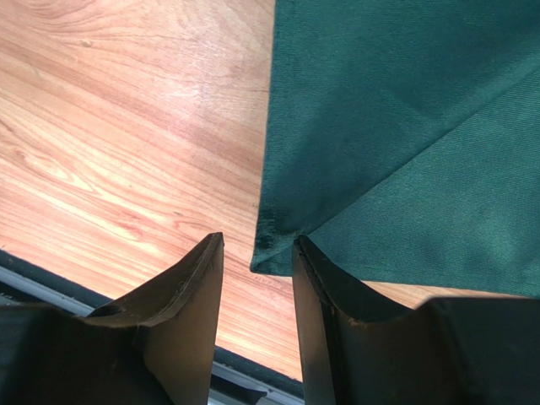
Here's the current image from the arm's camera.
- How far forward must the end effector still travel before its fingertips draw level with the cloth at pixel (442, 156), in inches?
- About 1.2 inches along the axis.
- Does the hand's line of travel pass the cloth at a distance of 1.4 inches or less?
- No
